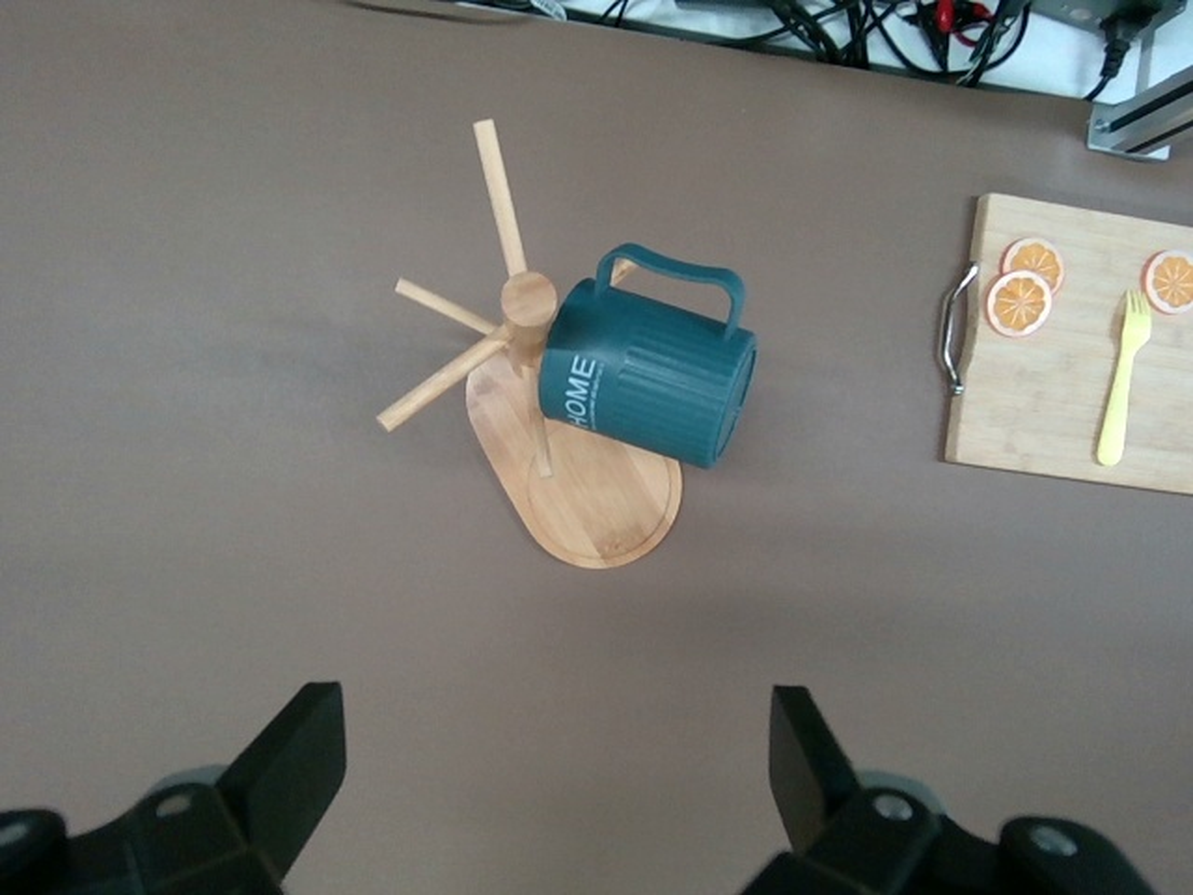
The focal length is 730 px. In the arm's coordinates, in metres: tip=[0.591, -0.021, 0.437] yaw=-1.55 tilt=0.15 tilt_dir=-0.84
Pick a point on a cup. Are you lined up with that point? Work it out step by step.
Cup: at (649, 385)
Spot straight below the gripper: (531, 537)
Gap right in the picture ≈ 0.056 m
Gap up in the picture ≈ 0.098 m
Picture right, in the arm's axes = (cos(yaw), sin(yaw)) = (cos(-1.55), sin(-1.55)) = (0.021, -1.000)
Picture up, in the arm's axes = (-sin(yaw), cos(yaw)) = (1.000, 0.021)
Move = gap right · picture right + gap up · picture up = 0.056 · (0.021, -1.000) + 0.098 · (1.000, 0.021) = (0.099, -0.054) m
Target = tip + move = (0.591, -0.021) + (0.099, -0.054) = (0.690, -0.075) m
Length of the move = √(0.099² + (-0.054)²) = 0.113 m
Lined up (within 0.02 m)? 0.113 ≥ 0.02, so no
